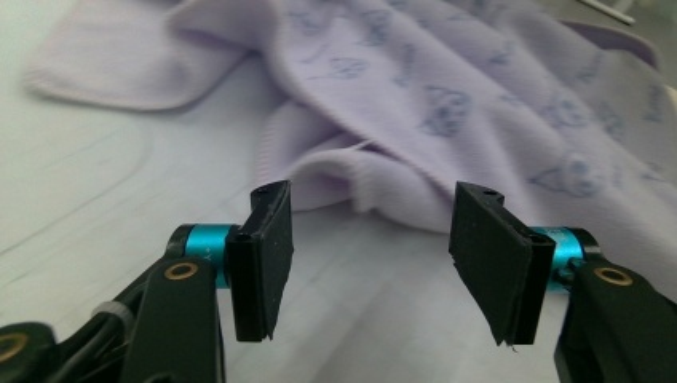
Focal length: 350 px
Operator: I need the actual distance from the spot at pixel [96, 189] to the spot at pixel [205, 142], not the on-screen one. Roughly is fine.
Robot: 5 centimetres.
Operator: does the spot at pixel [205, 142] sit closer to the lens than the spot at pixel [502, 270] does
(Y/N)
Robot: N.
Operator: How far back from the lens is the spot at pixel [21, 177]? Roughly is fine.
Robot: 13 centimetres.
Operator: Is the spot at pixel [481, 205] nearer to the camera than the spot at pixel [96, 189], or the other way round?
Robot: The spot at pixel [481, 205].
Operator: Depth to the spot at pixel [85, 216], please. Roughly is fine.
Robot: 13 centimetres.
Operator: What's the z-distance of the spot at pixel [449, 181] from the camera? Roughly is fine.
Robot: 13 centimetres.
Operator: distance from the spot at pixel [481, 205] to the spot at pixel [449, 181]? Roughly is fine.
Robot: 5 centimetres.
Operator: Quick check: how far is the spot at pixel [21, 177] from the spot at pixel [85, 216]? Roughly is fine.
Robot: 3 centimetres.
